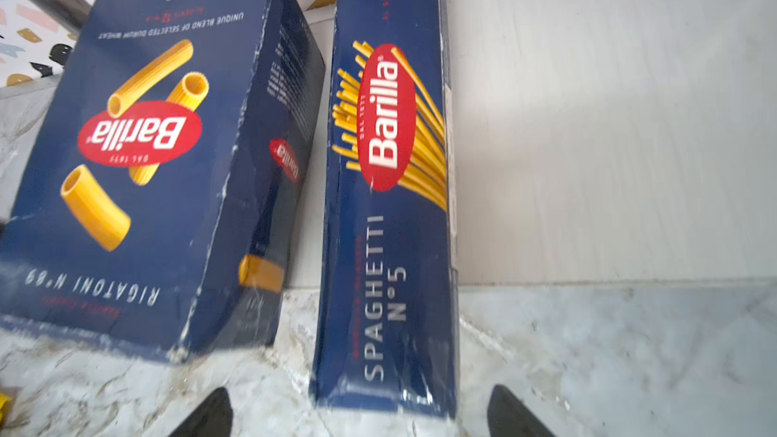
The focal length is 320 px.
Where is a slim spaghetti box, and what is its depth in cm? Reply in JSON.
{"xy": [387, 217], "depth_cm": 15.5}
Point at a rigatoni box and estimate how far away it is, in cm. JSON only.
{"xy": [148, 176], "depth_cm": 16.2}
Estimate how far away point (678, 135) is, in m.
0.169
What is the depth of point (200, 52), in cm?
17.3
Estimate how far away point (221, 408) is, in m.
0.088
